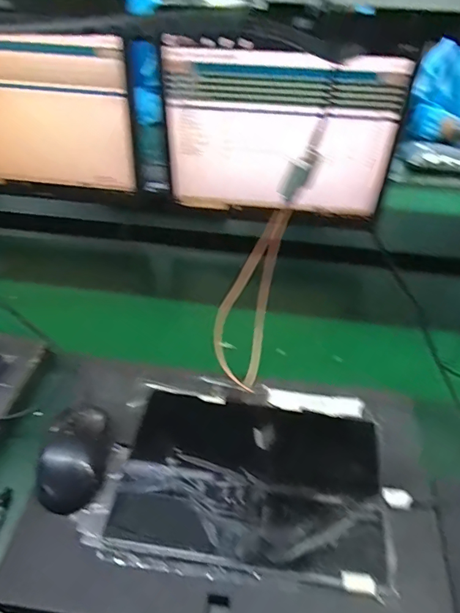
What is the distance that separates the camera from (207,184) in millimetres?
739

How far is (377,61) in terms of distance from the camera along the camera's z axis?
23.36 inches

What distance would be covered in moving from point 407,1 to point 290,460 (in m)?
0.680

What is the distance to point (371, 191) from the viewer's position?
708mm

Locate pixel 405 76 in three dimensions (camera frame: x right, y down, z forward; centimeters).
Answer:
(23.5, -30.9, 60.3)

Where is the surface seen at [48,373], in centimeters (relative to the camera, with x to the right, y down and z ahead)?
(-21.9, 8.1, 54.2)

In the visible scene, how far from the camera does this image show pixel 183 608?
370 millimetres

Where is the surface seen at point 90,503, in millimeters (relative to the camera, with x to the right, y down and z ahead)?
(-131, 186, 425)

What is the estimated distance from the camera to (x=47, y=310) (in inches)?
27.84

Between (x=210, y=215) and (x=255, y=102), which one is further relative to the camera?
(x=210, y=215)

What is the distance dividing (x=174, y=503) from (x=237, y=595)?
9.7 centimetres

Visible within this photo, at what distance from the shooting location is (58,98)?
71.6 cm

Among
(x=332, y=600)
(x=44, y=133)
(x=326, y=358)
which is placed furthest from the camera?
(x=44, y=133)

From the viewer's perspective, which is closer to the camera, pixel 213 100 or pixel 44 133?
pixel 213 100

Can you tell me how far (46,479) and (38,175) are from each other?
2.076 ft

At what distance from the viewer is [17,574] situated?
37.9 centimetres

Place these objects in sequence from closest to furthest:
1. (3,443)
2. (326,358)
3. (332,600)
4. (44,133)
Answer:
(332,600), (3,443), (326,358), (44,133)

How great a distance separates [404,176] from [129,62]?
738mm

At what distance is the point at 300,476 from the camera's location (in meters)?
0.785

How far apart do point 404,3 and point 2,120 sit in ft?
2.112

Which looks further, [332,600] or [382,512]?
[382,512]

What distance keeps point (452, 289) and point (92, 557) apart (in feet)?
2.565

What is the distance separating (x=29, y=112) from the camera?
725 mm
